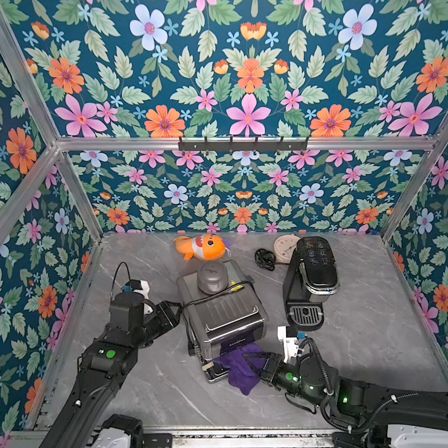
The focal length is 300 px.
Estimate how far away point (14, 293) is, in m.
0.808
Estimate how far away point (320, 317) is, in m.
0.967
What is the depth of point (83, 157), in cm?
99.9
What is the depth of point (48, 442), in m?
0.435
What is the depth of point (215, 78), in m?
0.815
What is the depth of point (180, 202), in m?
1.153
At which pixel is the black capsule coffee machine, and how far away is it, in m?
(311, 273), 0.820 m
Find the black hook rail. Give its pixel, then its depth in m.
(205, 146), 0.935 m
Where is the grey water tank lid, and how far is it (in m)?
(212, 275), 0.705 m
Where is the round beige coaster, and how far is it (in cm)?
(284, 246), 115.4 cm
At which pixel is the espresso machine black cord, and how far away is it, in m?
(252, 288), 0.760 m
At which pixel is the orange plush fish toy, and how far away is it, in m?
(208, 247), 1.068 m
